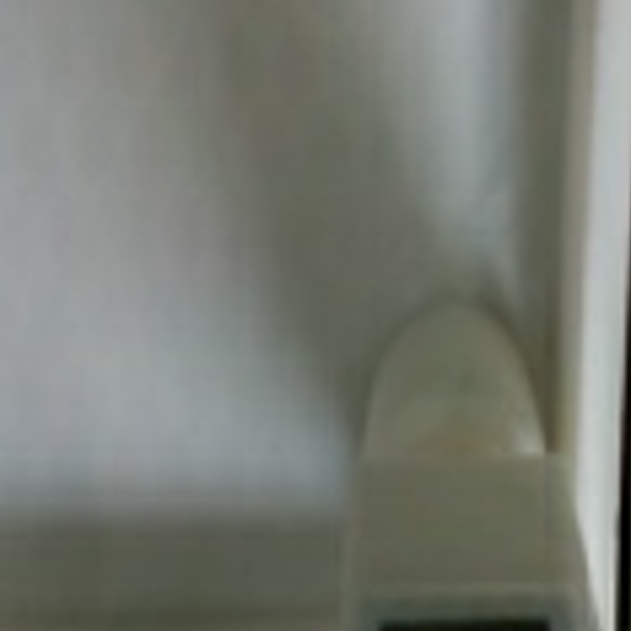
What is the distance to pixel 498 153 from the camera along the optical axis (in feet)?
0.471

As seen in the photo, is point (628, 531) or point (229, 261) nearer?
point (628, 531)

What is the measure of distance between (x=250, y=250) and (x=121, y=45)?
29 mm

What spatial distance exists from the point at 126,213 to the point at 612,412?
0.278 feet

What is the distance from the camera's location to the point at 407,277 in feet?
0.490

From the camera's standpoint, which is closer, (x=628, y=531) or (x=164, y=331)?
(x=628, y=531)

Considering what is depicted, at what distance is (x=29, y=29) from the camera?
0.497ft

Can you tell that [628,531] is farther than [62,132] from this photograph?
No

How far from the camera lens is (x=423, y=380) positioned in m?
0.136

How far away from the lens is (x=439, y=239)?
0.483 feet

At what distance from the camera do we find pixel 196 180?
0.498 ft

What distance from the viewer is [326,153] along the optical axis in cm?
14.8

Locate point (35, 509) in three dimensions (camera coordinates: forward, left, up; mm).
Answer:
(165, 51, -20)

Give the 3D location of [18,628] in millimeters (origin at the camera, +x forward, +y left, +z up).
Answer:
(169, 56, -33)

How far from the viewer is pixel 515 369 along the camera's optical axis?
0.138 meters

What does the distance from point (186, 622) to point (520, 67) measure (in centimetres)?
8.5

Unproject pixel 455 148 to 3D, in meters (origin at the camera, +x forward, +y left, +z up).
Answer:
(0.144, -0.024, 0.016)

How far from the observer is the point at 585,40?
0.404 ft

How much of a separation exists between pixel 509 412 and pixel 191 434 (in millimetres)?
60

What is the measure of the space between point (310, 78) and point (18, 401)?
0.063 m

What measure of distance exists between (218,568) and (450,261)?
5.5 centimetres
